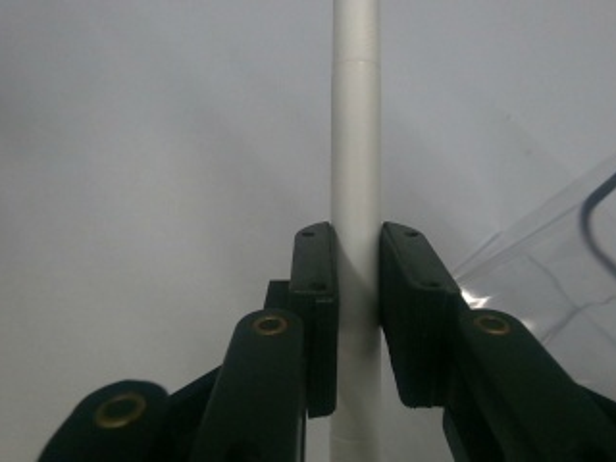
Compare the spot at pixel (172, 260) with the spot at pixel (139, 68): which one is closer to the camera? Should be the spot at pixel (172, 260).
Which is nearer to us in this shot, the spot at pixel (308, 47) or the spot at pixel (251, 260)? The spot at pixel (251, 260), it seems.
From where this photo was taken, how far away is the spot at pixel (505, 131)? I'd say 195 mm.
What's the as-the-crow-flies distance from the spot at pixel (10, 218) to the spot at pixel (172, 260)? approx 68 mm
